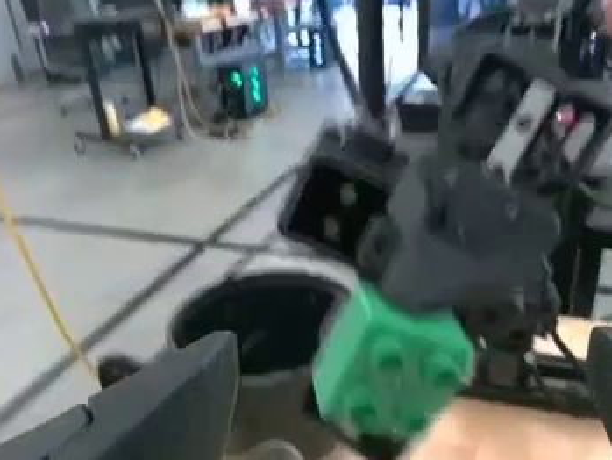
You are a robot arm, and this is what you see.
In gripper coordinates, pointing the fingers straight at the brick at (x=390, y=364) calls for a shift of 0.2 centimeters to the left and 2.3 centimeters down.
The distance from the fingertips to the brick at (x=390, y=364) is 3.9 centimeters.
